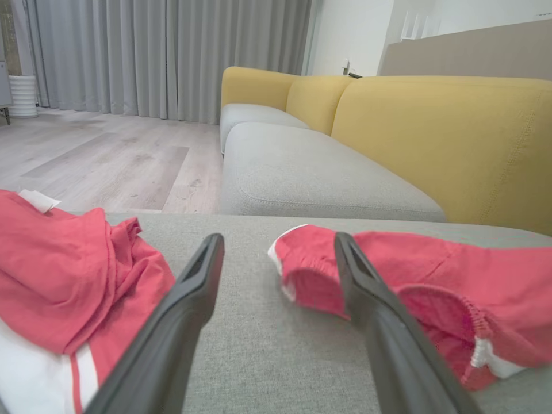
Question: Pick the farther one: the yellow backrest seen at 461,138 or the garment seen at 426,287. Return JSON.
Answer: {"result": "yellow backrest"}

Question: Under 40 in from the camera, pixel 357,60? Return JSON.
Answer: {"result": false}

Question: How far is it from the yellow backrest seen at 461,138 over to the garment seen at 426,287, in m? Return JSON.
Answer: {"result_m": 0.721}

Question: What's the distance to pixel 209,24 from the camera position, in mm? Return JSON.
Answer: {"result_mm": 3111}

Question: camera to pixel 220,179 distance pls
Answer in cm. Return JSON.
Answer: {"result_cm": 166.5}

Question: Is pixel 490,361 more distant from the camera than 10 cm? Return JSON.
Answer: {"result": true}

